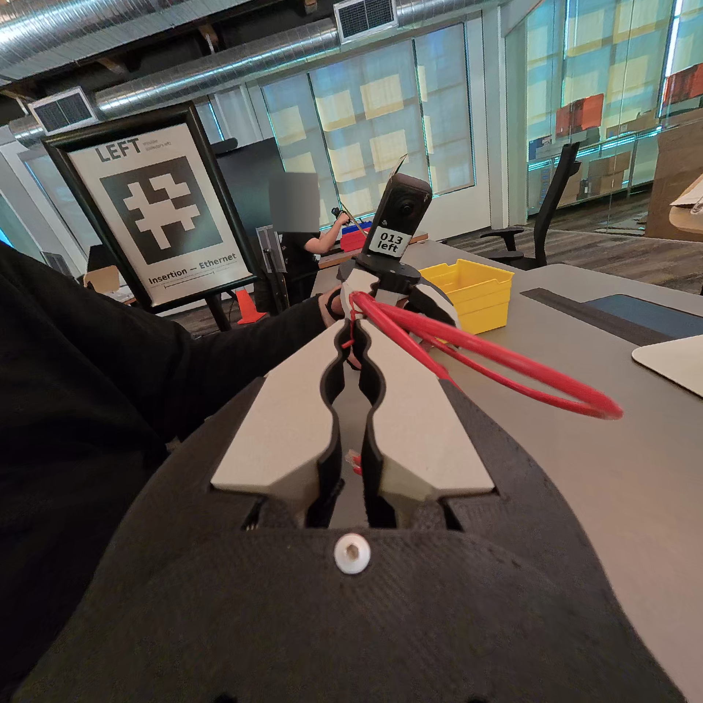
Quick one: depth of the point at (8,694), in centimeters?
Depth: 17.9 cm.
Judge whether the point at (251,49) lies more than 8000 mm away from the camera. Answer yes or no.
no
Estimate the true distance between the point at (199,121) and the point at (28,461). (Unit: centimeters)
About 55.8 cm apart.
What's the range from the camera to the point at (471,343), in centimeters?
About 12.0 cm from the camera.
